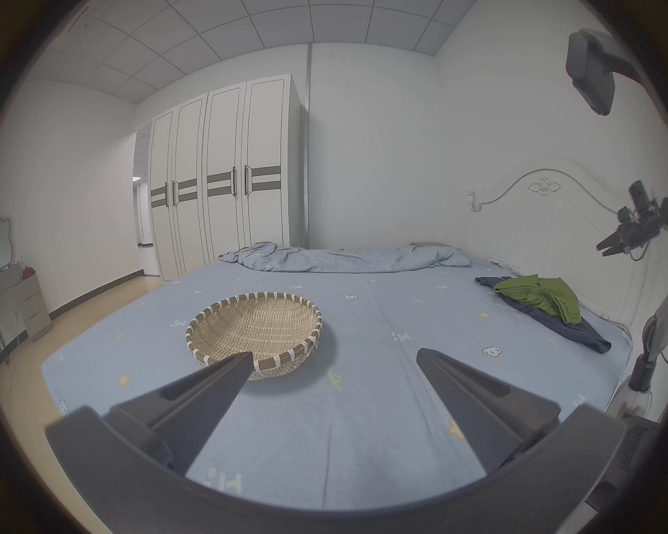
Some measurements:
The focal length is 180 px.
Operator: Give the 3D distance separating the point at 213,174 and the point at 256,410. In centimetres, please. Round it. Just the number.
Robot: 166
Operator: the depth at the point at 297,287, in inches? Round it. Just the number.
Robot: 28
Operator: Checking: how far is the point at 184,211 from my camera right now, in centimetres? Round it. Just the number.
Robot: 129
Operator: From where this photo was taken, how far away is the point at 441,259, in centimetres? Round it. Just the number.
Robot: 102
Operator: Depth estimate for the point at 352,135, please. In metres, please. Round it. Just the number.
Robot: 1.57
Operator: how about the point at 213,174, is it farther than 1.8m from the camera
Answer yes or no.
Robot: no
